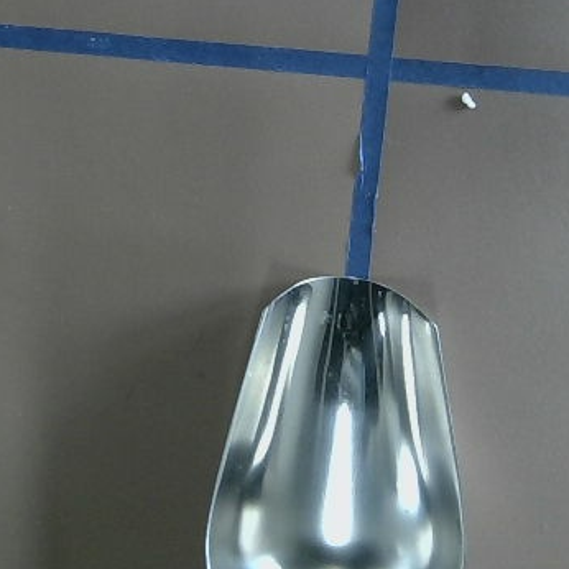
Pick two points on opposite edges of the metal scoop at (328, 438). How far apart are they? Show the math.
Actual size ≈ 8.9 cm
Edge pixels: (227, 438), (451, 438)
Size in pixels = 451 - 227 = 224 px
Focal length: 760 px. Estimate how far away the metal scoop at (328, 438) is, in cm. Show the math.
Distance = focal length × actual size / size in pixels = 760 × 8.9 / 224 = 30.2 cm
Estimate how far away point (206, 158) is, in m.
0.327
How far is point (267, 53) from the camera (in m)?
0.324
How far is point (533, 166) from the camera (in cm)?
31.8
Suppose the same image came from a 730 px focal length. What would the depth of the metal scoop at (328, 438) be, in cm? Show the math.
Distance = focal length × actual size / size in pixels = 730 × 8.9 / 224 = 29.0 cm
